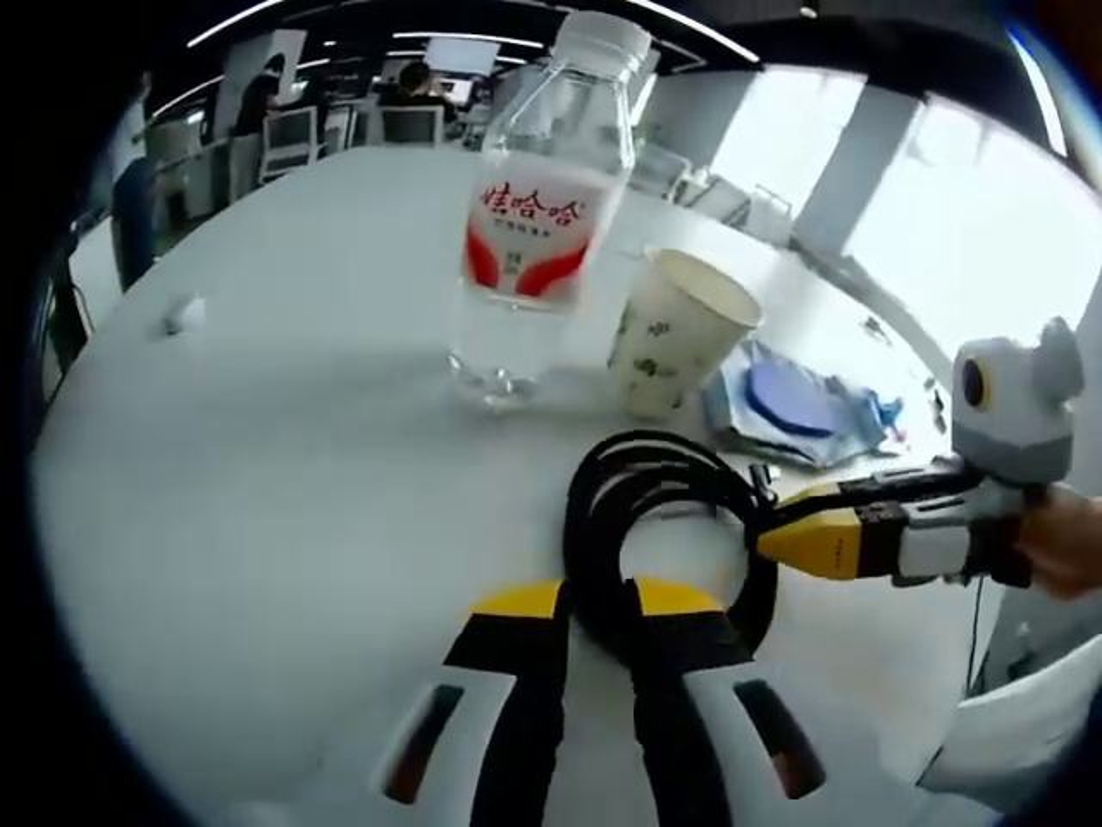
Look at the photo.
Determine the physical width of the white paper cup seen at x=686, y=317. Use cm. No need to be exact. Just the number.
Answer:
5
Which is closer: the bottle seen at x=557, y=150, the white paper cup seen at x=686, y=317?
Answer:
bottle
how far between the bottle seen at x=557, y=150 and the white paper cup seen at x=686, y=317
Use cm. No need to be exact. Just the number.
Answer:
9
